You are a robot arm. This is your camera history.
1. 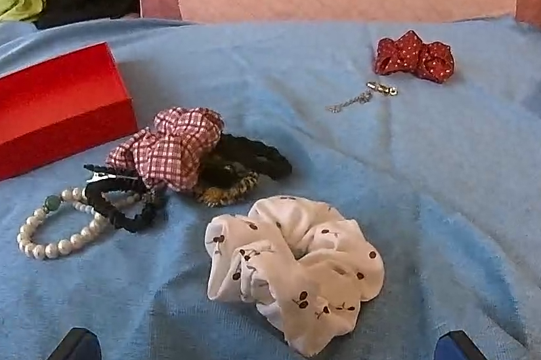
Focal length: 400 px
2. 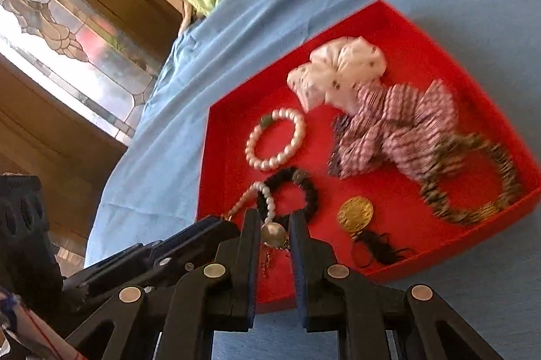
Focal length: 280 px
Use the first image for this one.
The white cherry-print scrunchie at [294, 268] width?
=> Roughly 8.0 cm.
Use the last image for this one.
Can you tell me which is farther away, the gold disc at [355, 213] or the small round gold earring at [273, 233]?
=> The gold disc is the more distant one.
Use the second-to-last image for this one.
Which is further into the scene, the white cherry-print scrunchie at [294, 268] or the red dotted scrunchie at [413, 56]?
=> The red dotted scrunchie is the more distant one.
